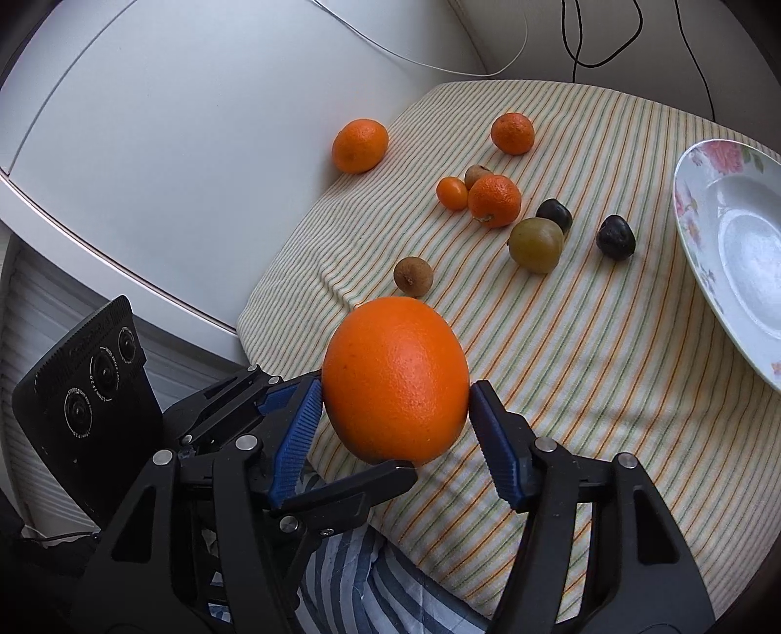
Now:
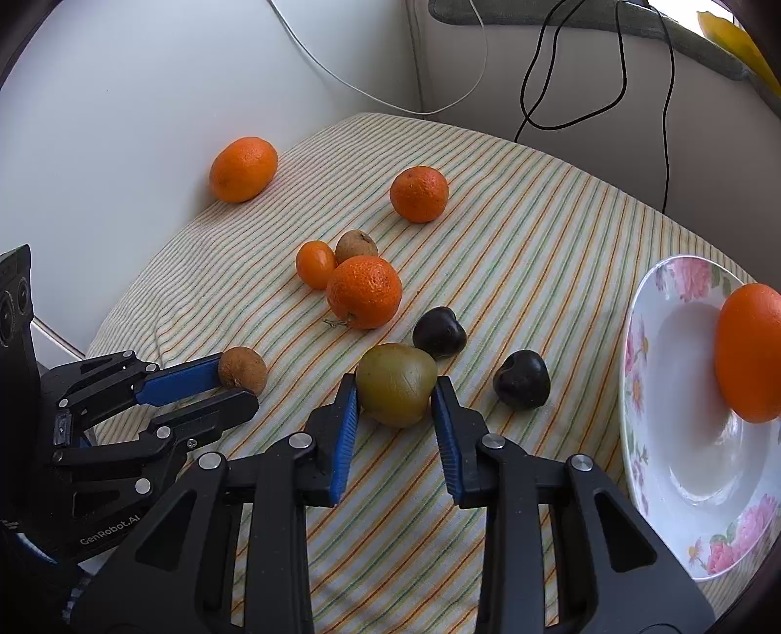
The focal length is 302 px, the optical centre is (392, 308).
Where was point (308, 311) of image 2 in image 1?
[455, 226]
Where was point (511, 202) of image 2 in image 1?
[581, 127]
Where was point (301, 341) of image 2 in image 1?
[455, 244]
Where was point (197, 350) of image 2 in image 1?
[367, 274]
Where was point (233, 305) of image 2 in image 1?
[390, 237]
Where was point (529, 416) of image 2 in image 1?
[627, 264]
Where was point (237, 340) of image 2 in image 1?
[402, 256]
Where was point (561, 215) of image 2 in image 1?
[620, 131]
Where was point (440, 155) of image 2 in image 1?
[518, 104]
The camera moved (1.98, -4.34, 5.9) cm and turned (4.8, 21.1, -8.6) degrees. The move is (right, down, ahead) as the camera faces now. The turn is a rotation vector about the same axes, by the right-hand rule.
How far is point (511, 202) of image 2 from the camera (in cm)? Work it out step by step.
Same point in image 1: (581, 127)
Lens distortion: too large to triangulate
Estimated depth ≈ 19.0 cm
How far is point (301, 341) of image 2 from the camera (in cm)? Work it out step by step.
Same point in image 1: (455, 244)
Lens distortion: small
Without the rotation = (455, 244) rotated by (-4.8, -21.1, 8.6) degrees = (350, 272)
Parallax in y = 272 − 341 = -69 px
Pixels from centre = 272 − 308 = -36 px
Depth = (focal length × move down − pixels from centre × move ahead) / parallax = (302 × (-4.34) − (-36) × 5.9) / (-69) = (-1310.68 − (-212.4)) / (-69) = -1098.28 / (-69) = 15.9 cm
